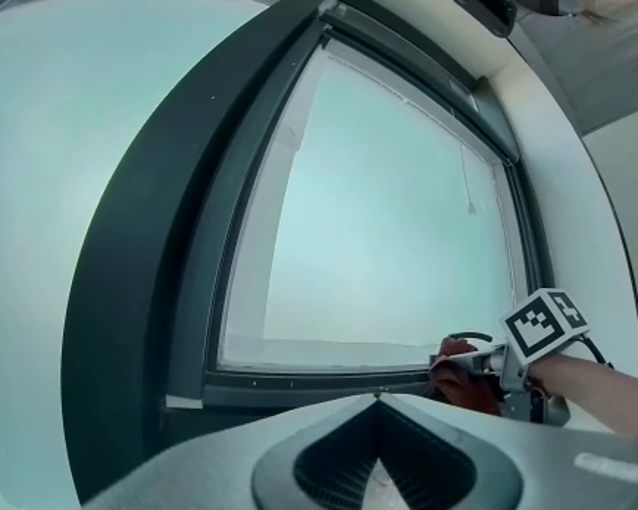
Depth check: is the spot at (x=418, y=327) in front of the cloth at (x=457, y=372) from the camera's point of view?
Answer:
no
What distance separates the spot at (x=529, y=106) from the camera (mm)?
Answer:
651
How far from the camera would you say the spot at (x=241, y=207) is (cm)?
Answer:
26.2
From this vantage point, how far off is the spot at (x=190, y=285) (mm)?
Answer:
193
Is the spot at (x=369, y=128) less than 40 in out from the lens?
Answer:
yes
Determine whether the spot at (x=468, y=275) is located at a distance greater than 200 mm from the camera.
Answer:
yes
